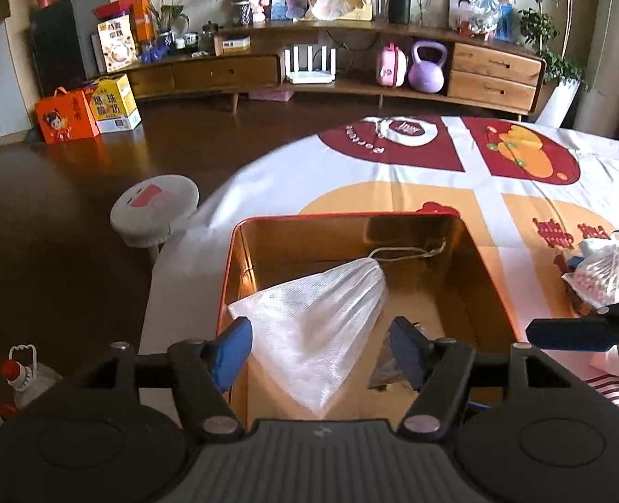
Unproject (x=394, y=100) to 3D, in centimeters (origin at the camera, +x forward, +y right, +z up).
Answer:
(168.2, 45.2, 80.7)

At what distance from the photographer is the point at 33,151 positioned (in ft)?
5.541

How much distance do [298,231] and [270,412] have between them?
0.139 meters

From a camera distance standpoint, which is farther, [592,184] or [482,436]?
[592,184]

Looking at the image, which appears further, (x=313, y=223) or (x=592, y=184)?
(x=592, y=184)

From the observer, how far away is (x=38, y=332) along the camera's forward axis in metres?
0.831

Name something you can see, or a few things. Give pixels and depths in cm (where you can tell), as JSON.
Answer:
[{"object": "red tin box", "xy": [232, 284], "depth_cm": 23.5}, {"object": "white mesh drawstring bag", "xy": [325, 326]}, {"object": "round stool", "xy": [155, 206], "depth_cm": 87.9}]

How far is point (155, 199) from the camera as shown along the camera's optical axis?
2.969 feet

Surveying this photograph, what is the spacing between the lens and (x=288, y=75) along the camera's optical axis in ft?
5.263

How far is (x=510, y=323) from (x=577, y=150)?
0.537 m

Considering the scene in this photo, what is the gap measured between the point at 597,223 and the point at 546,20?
166.8cm

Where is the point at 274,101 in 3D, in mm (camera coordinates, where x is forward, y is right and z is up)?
(1786, -200, 835)

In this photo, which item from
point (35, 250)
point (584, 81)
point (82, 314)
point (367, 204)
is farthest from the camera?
point (584, 81)

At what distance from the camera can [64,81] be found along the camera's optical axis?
1.537 m

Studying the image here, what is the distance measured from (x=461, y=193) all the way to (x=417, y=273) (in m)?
0.162

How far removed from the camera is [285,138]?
149.8cm

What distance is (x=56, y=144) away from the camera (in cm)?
171.2

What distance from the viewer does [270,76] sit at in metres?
1.556
